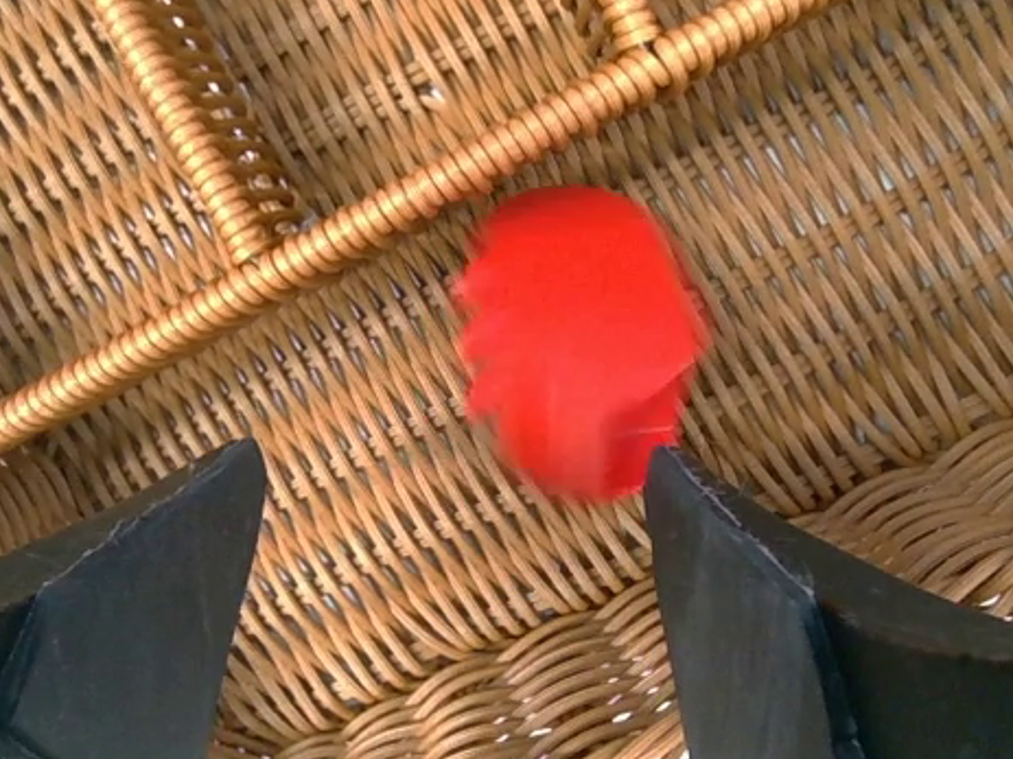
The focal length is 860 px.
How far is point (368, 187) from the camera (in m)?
0.21
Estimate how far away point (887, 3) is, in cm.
19.7
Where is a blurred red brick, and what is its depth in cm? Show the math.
Pixel: (578, 344)
Opposite edges: (565, 188), (600, 501)
Span in the image = sqrt((600 - 565)^2 + (501 - 188)^2) = 315 px
Real span: about 7.0 cm
Depth = focal length * real span / span in the image = 860 * 7.0 / 315 = 19.1 cm
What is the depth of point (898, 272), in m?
0.21
